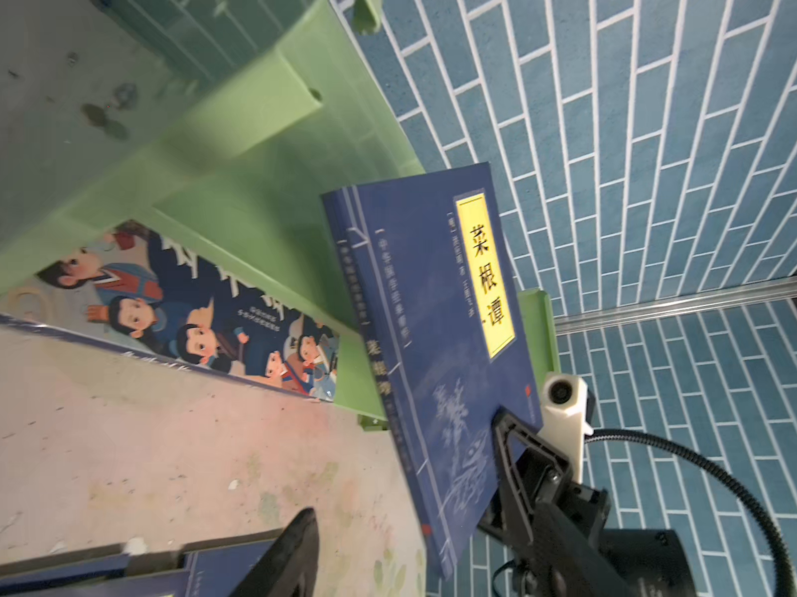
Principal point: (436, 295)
### How would the fingertips need to move, in millimeters along the camera axes x right, y down, z forward, to reach the yellow label? Give x, y, z.
[30, -116, 109]

